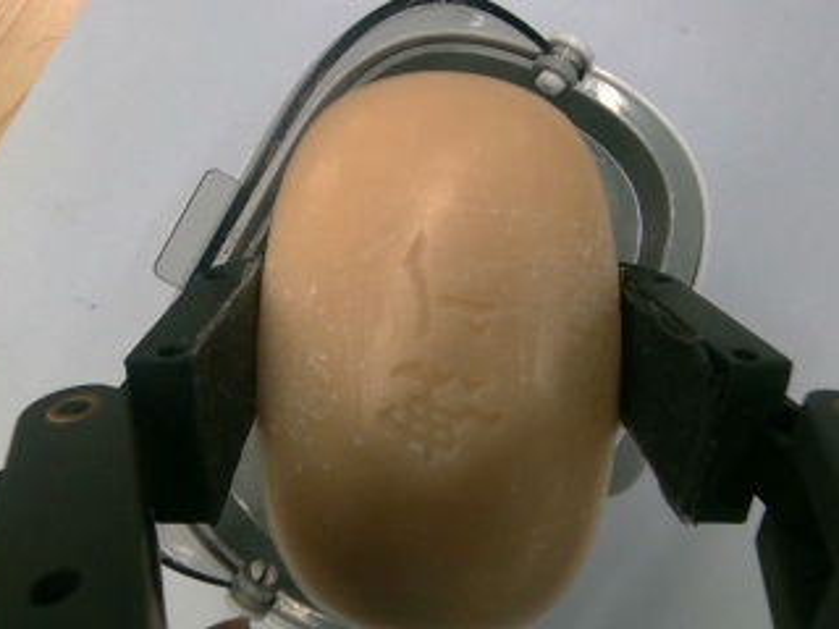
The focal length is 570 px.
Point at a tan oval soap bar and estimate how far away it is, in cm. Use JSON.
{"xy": [439, 336], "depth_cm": 8.1}
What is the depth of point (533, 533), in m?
0.086
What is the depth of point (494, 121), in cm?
9.2
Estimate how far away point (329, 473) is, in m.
0.085
